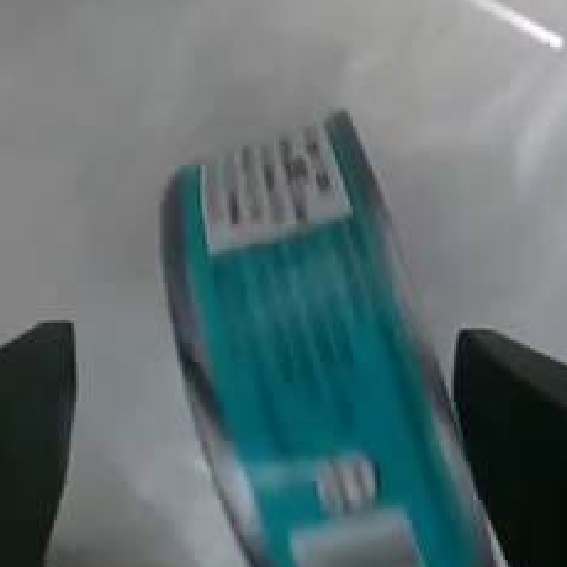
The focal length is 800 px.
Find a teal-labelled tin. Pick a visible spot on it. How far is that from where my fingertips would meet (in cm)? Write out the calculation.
Where the fingertips would meet: at (274, 354), depth ≈ 10.9 cm
Teal-labelled tin: at (319, 363), depth ≈ 10.4 cm
Ahead = object depth - fingertip depth = 10.4 - 10.9 = -0.5 cm
Right of the fingertips ≈ 0.5 cm
Down from the fingertips ≈ 0.0 cm
Straight-line distance = sqrt(ahead^2 + right^2 + down^2) = sqrt((-0.5)^2 + 0.5^2 + 0.0^2) = 0.7 cm
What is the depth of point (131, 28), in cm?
18.7
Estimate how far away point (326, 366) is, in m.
0.104
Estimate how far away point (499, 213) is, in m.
0.184
